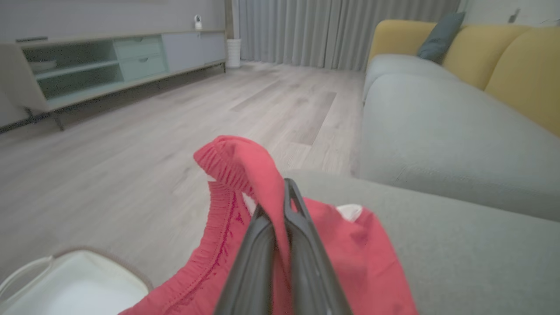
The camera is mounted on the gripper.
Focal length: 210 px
| closer: the white container at (x=65, y=284) or the spot at (x=286, y=137) | The white container at (x=65, y=284) |
| farther from viewpoint the spot at (x=99, y=232) vs the spot at (x=267, y=41) | The spot at (x=267, y=41) |
| depth of the spot at (x=176, y=78) | 2.48 metres |
| spatial distance the spot at (x=267, y=41) to the spot at (x=286, y=137) | 2.84 metres |
| more remote of the spot at (x=400, y=162) and the spot at (x=318, y=17) | The spot at (x=318, y=17) |
